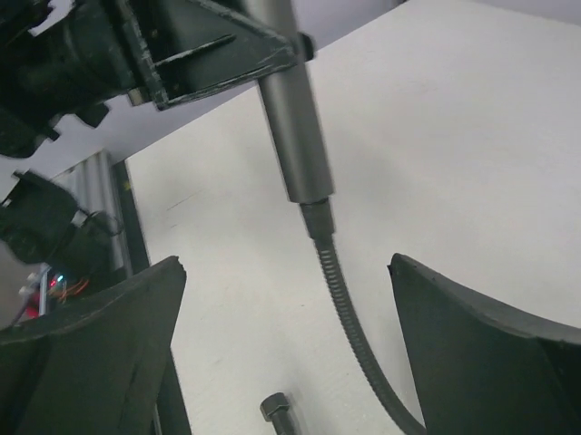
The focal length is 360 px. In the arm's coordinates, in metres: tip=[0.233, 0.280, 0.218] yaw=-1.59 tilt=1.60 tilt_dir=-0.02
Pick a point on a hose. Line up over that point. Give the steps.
Hose: pixel (318, 215)
Going straight down, the gripper lands at: (363, 394)
Offset right in the image ≈ 0.004 m
Offset up in the image ≈ 0.069 m
Image right, in the arm's axes = (cos(yaw), sin(yaw)) = (cos(-1.59), sin(-1.59)) = (-0.019, -1.000)
Image up, in the arm's axes = (-sin(yaw), cos(yaw)) = (1.000, -0.019)
Move = offset right × image right + offset up × image up = 0.004 × (-0.019, -1.000) + 0.069 × (1.000, -0.019) = (0.069, -0.005) m
New position = tip + move = (0.233, 0.280) + (0.069, -0.005) = (0.302, 0.275) m
Distance to move = √(0.069² + (-0.005)²) = 0.069 m
Lined up before the move (within 0.02 m)? 0.069 ≥ 0.02, so no
